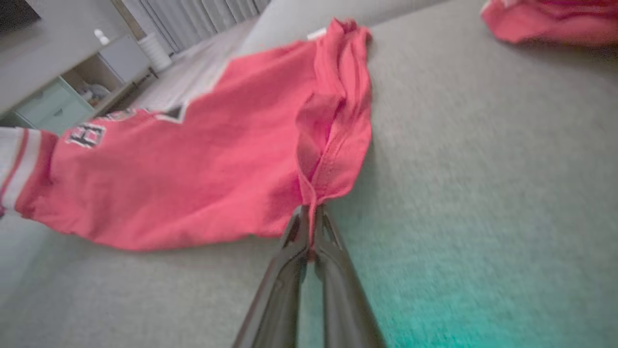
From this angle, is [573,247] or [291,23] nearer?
[573,247]

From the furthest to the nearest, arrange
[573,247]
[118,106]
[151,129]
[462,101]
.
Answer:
[118,106]
[151,129]
[462,101]
[573,247]

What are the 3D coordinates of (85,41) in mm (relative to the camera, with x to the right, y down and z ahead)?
(-2155, -1464, 2168)

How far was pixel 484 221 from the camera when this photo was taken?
3.95 inches

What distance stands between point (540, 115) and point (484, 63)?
62 millimetres

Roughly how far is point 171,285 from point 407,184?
0.478 feet

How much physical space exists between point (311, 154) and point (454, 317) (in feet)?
0.32

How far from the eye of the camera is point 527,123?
0.393ft

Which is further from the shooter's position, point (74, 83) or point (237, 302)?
point (74, 83)

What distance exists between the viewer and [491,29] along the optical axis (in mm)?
173

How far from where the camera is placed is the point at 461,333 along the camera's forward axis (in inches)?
3.29

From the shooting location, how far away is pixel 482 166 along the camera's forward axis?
0.11m

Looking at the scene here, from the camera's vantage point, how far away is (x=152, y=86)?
2395 mm

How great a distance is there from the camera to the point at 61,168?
0.19 meters

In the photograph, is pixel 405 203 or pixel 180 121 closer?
pixel 405 203

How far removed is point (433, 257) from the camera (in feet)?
0.33

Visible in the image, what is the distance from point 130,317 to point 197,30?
393.3 cm

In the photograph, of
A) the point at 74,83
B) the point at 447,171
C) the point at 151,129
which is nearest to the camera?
the point at 447,171

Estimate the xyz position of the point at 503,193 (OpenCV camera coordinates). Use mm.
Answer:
(86, 0, 104)

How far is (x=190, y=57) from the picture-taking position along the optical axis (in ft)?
8.82

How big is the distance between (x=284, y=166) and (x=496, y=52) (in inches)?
6.69

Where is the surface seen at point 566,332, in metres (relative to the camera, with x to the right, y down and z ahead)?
(0.085, 0.046, 0.073)

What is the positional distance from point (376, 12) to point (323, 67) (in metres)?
0.38
